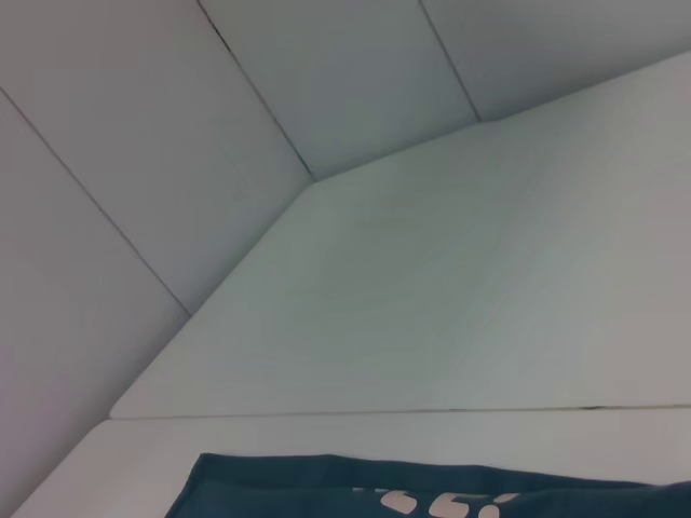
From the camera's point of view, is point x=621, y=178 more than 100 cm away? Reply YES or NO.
NO
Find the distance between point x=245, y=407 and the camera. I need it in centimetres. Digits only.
71.4
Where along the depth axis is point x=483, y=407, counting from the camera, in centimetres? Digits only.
50.6
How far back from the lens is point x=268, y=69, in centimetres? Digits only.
116.4
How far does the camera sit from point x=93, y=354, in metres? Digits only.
0.964
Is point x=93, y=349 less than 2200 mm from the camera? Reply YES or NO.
YES
